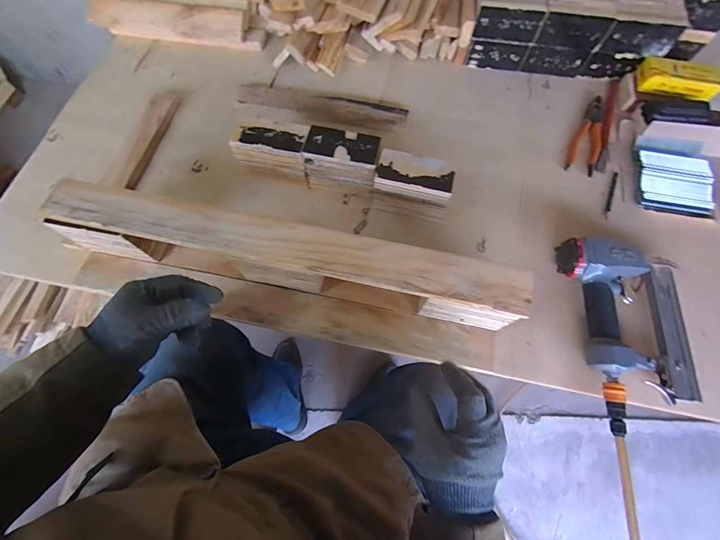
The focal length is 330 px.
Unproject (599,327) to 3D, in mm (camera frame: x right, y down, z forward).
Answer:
(345, 83, 470)

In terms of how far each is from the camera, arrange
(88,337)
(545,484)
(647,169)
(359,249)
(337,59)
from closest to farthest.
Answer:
(88,337), (359,249), (647,169), (337,59), (545,484)

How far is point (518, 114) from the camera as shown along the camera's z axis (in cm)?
65.1

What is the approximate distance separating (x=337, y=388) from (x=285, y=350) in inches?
8.12

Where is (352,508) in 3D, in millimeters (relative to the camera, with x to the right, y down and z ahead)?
(-9, 294, 401)

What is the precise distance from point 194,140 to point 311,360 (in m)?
0.719

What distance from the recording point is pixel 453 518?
0.298 m

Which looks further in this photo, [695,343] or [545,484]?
[545,484]

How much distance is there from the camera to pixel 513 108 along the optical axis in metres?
0.658

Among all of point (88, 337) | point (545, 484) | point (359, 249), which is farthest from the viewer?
point (545, 484)

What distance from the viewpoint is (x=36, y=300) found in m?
0.930

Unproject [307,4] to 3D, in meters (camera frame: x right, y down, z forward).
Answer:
(-0.101, -0.514, 0.631)

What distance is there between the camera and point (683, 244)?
530 mm

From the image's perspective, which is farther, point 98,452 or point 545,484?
point 545,484

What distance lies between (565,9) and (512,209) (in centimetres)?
37.5

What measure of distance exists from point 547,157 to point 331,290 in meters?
0.471

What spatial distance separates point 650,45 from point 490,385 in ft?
2.939

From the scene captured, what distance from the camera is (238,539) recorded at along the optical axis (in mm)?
232

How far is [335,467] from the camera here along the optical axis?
441 millimetres

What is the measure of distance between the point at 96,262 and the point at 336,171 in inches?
16.02

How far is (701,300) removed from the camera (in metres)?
0.509

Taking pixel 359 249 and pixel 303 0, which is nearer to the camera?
pixel 359 249

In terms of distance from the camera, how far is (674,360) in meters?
0.453
